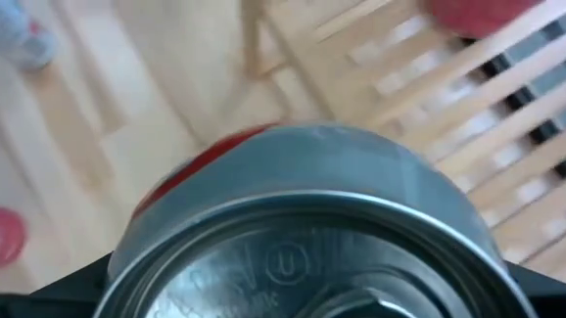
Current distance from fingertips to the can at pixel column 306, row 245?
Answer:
56 mm in a straight line.
